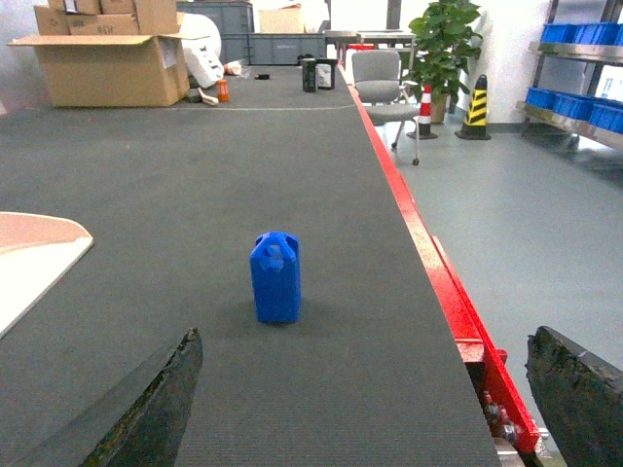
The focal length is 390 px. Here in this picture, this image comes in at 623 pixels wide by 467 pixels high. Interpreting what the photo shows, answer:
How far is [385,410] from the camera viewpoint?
324 mm

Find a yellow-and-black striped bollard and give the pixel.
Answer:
(475, 94)

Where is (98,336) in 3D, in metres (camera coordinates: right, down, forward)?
(-0.228, 0.099, 0.404)

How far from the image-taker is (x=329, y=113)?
4.488ft

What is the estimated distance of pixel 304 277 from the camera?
49.0 centimetres

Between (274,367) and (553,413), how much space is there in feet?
0.998

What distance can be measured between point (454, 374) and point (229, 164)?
70.2cm

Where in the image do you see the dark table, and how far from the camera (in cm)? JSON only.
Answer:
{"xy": [195, 175], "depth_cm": 83.6}

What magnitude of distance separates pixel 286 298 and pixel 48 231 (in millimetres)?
400

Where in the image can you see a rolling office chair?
(382, 83)

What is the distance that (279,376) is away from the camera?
357 millimetres

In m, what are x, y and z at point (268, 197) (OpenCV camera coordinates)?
(-0.093, -0.082, 0.731)

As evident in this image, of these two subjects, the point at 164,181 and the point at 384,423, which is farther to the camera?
the point at 164,181

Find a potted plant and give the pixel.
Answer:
[437,45]

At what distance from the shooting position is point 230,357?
1.235ft

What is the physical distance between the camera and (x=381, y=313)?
428mm

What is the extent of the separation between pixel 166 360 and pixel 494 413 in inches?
13.44

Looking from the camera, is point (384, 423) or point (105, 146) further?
point (105, 146)

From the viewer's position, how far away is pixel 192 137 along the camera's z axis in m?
1.105

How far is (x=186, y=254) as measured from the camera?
547 mm

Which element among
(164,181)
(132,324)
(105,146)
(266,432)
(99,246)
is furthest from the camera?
(105,146)
